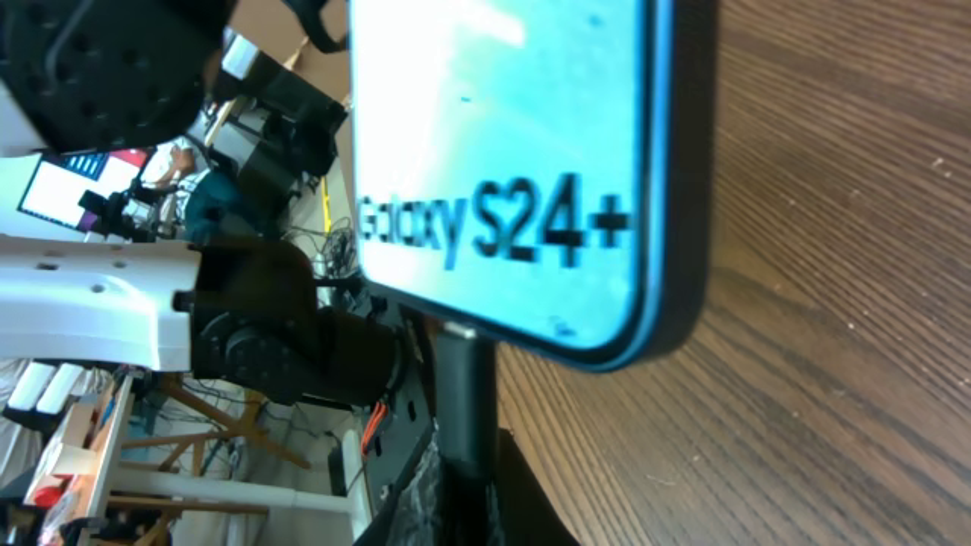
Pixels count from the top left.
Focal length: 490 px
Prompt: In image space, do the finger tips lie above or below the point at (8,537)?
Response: above

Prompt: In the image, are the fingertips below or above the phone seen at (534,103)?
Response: below

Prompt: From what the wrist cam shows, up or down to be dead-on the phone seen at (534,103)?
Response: up

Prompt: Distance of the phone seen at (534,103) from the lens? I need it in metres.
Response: 0.050

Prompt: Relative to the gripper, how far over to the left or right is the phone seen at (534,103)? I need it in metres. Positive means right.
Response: 0.006

